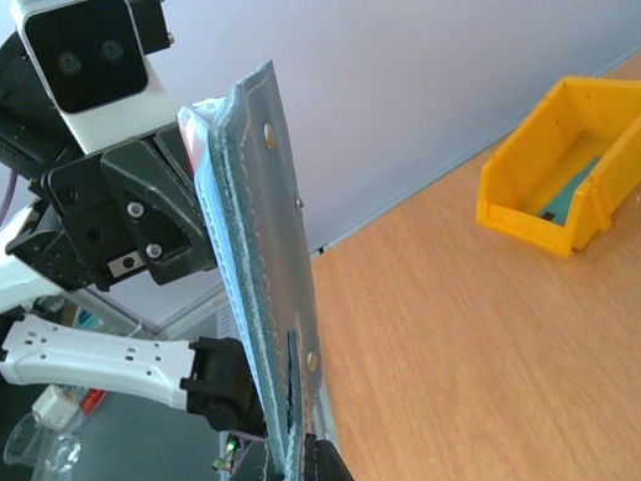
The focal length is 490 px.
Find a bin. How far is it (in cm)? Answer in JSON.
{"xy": [576, 162], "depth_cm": 55.4}
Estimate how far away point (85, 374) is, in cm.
50.4
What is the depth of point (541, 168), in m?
0.56
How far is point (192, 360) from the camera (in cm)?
52.2
